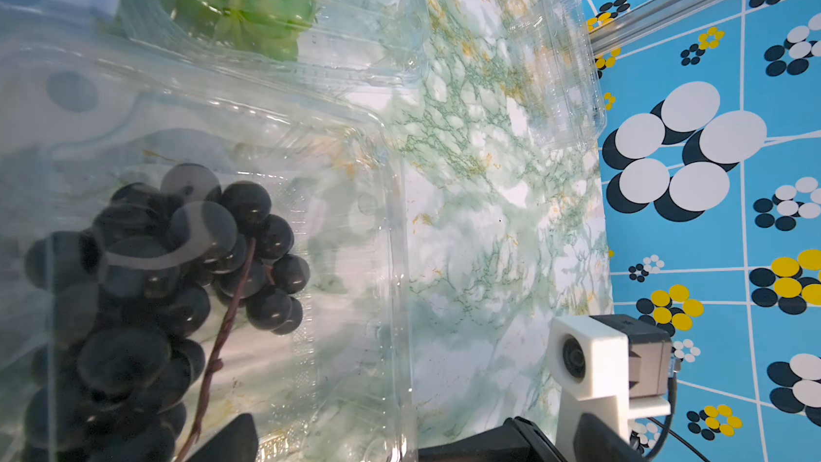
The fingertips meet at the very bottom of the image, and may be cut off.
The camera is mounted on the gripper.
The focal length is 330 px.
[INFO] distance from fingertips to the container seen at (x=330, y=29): 223 mm.
